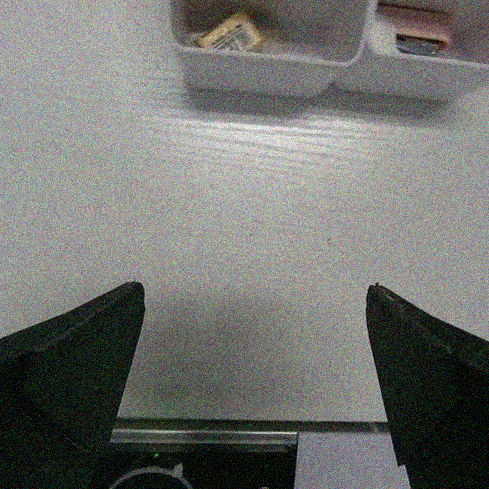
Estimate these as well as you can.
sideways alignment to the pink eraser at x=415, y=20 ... right: 96 mm
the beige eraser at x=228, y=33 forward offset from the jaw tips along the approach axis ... 158 mm
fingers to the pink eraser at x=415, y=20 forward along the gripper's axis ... 184 mm
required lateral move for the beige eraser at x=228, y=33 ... left
